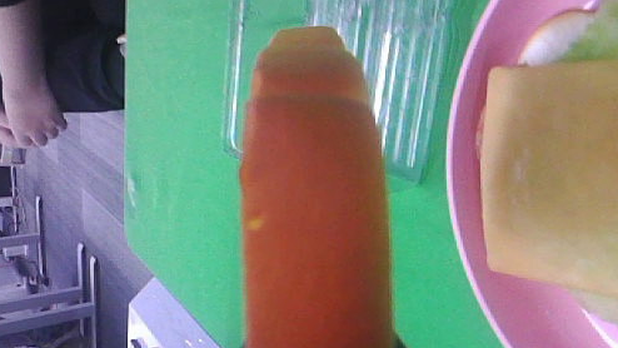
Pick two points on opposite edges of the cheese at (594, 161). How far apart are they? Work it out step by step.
True size ≈ 7.9 cm
Endpoints: (594, 61), (594, 291)
Size in the image = 291 − 61 = 230 px
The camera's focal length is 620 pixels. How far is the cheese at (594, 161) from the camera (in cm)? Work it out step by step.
Depth = focal length × true size / size in the image = 620 × 7.9 / 230 = 21.3 cm
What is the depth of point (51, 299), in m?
3.03
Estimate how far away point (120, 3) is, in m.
0.93
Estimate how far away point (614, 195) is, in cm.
20.9
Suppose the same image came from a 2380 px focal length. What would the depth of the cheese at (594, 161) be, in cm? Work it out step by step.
Depth = focal length × true size / size in the image = 2380 × 7.9 / 230 = 81.7 cm
